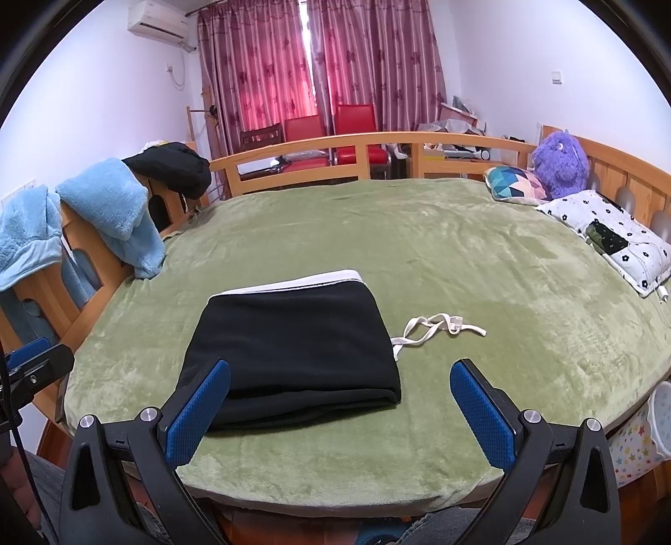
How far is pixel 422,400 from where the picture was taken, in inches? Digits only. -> 12.4
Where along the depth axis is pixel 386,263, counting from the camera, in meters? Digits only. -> 0.611
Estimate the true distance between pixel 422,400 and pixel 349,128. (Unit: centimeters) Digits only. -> 231.2
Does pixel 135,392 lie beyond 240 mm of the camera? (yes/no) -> yes
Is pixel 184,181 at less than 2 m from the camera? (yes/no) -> yes
